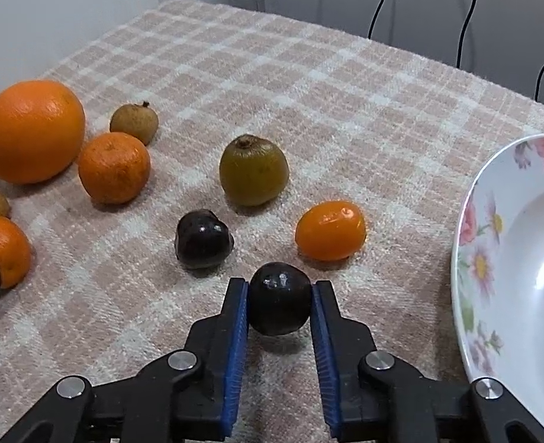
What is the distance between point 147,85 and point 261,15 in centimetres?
14.2

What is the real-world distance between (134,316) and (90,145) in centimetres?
9.1

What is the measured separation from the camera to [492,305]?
10.8 centimetres

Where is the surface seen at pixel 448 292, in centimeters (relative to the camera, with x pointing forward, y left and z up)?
(13.6, -7.2, -3.0)

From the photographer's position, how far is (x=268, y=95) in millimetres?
225

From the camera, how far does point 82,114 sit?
198 millimetres

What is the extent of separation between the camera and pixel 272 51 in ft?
0.86

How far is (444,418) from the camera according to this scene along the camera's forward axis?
65mm

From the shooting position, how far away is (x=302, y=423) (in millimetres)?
111

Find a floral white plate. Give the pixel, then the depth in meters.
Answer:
(540, 299), 0.121 meters

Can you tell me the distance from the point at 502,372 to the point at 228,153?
139 millimetres

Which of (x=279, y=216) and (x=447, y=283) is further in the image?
(x=279, y=216)

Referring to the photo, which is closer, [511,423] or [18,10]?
[511,423]

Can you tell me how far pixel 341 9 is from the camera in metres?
0.44

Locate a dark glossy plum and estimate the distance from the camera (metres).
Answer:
(279, 306), 0.114 metres

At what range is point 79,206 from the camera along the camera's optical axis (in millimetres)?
182

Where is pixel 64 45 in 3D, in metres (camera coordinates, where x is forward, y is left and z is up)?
(0.310, 0.223, 0.183)

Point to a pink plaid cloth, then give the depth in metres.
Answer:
[332, 91], 0.223 metres

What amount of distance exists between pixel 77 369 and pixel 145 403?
0.08m
